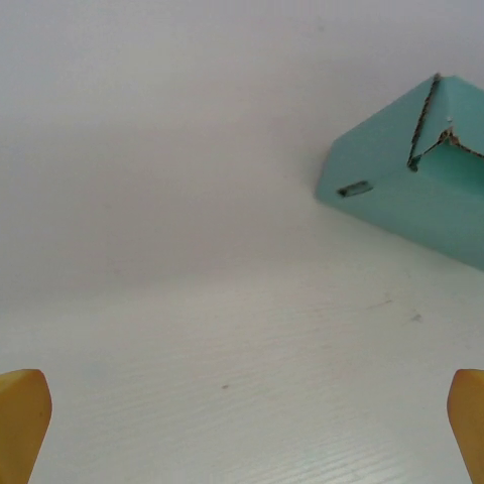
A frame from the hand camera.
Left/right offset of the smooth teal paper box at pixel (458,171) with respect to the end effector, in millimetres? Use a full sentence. Lining my fingers up with the smooth teal paper box at pixel (458,171) takes a sideways move of 82 millimetres right.
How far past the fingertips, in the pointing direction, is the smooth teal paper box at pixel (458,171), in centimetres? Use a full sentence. For the fingertips to be even with the smooth teal paper box at pixel (458,171), the arm must advance 8.8 centimetres.
